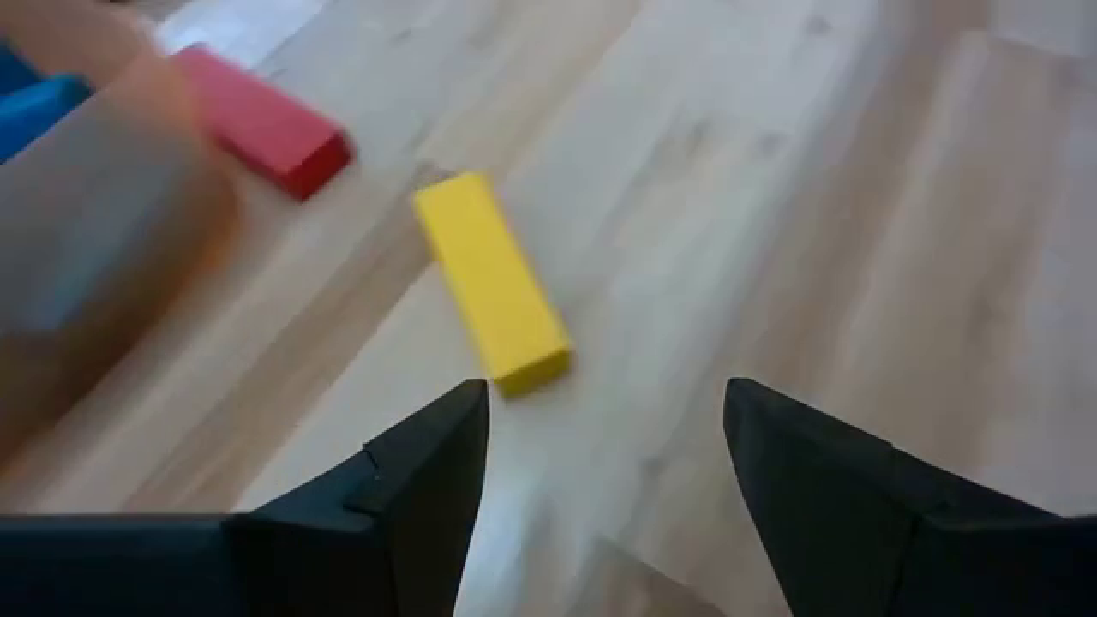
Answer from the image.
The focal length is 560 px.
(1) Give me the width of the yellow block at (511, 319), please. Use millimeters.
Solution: 24 mm
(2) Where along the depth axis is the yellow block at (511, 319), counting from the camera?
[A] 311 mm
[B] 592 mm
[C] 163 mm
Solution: C
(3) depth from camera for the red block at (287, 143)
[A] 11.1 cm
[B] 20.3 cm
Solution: B
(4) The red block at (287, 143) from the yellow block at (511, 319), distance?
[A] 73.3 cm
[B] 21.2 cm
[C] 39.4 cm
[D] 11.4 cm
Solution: D
